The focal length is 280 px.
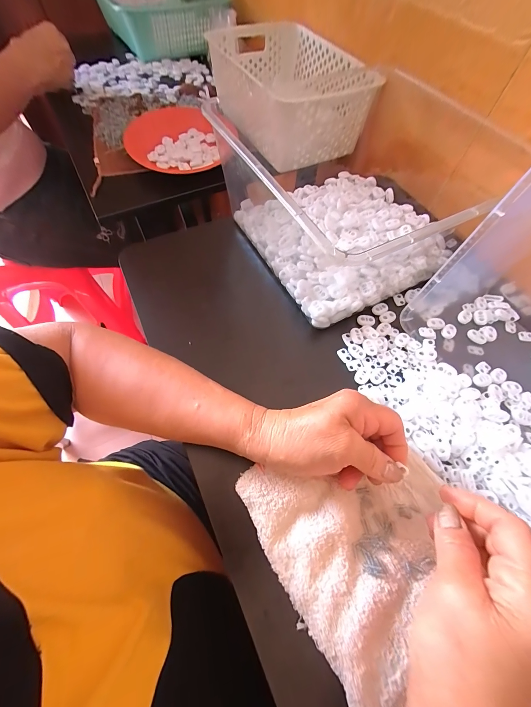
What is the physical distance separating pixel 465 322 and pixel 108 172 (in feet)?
1.96

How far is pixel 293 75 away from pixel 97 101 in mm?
425

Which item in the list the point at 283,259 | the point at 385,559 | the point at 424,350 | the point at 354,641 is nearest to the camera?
the point at 354,641

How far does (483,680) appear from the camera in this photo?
13.3 cm

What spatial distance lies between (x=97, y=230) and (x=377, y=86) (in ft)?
2.13

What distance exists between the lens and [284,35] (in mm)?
583

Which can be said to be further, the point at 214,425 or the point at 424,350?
the point at 424,350

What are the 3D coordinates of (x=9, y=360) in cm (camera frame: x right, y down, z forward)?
(-19.9, 0.5, 21.8)

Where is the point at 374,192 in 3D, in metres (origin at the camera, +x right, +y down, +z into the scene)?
(0.181, -0.267, 0.466)

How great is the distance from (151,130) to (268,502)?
626mm

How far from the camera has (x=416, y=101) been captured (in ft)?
1.57

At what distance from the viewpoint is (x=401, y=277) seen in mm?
365

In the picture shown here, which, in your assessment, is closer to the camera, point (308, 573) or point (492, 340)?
point (308, 573)

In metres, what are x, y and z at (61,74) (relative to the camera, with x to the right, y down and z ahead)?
(-0.345, -0.471, 0.475)

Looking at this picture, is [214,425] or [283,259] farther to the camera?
[283,259]

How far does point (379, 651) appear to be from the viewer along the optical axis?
0.20 meters

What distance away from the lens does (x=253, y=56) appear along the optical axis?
0.58m

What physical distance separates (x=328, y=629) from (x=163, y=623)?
0.12 metres

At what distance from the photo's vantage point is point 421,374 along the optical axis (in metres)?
0.33

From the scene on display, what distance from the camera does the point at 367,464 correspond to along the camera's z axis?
215 millimetres

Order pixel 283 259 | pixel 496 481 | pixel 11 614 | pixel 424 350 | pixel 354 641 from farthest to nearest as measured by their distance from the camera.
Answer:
pixel 283 259 → pixel 424 350 → pixel 496 481 → pixel 354 641 → pixel 11 614

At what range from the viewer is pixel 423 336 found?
0.34 metres

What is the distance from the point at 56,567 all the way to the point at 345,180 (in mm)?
578
